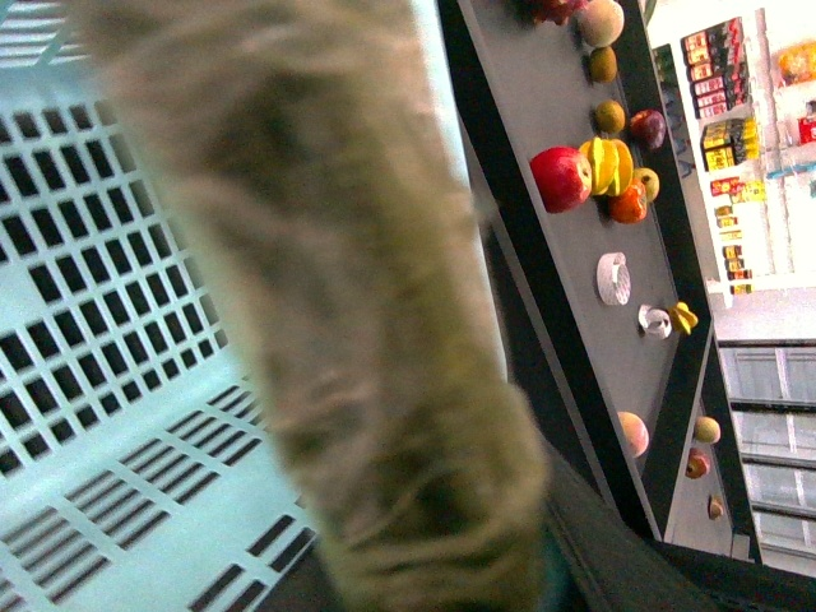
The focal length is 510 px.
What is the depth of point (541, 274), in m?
0.718
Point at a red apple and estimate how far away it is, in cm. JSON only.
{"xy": [562, 171], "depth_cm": 74.5}
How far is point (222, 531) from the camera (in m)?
0.246
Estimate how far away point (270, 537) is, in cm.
23.7
